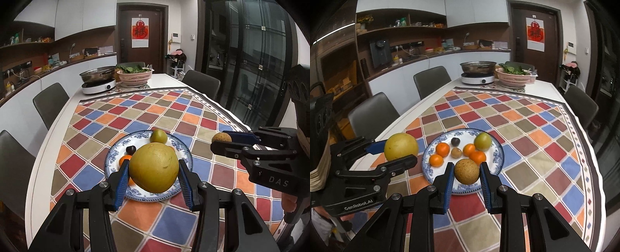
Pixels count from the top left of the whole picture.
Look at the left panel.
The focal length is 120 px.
Which of the large yellow-green fruit near [154, 167] and the steel pan near [98, 79] is the camera farther from?
A. the steel pan B. the large yellow-green fruit

A

How far from the chequered multicoloured cloth near [174, 114] is the steel pan near [98, 79]?
A. 24.2cm B. 52.7cm

B

What is the depth value of the spot at [115, 191]?
A. 12.5cm B. 2.4cm C. 4.1cm D. 7.2cm

D

Which has the lower depth value, the spot at [227, 149] or the chequered multicoloured cloth near [174, 114]?
A. the spot at [227, 149] B. the chequered multicoloured cloth near [174, 114]

A

